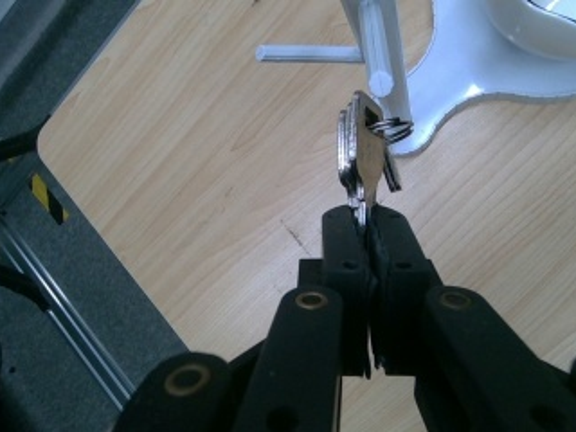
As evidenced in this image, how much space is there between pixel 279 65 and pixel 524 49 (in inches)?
7.71

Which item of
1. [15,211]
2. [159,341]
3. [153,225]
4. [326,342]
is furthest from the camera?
[15,211]

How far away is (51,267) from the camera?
125.4cm

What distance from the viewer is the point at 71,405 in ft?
3.999

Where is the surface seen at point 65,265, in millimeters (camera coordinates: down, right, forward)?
(150, -668, 1234)

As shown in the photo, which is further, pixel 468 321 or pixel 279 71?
pixel 279 71

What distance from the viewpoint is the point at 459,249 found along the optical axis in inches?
11.65

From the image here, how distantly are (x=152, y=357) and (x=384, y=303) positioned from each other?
1181 mm

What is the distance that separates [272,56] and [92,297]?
1211mm

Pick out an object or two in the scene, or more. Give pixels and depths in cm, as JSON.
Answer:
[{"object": "white stand", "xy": [380, 54], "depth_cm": 11.0}]

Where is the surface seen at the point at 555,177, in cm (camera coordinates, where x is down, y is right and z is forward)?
(-2.9, 20.0, 27.5)

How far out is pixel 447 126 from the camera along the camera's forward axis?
0.301m

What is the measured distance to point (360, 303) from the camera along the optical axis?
0.258 feet

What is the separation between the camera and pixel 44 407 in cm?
125.3

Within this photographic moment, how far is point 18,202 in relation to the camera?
4.288ft

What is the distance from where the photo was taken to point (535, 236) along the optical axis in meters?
0.278

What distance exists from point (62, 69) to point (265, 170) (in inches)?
47.58

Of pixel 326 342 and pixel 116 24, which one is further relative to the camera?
pixel 116 24
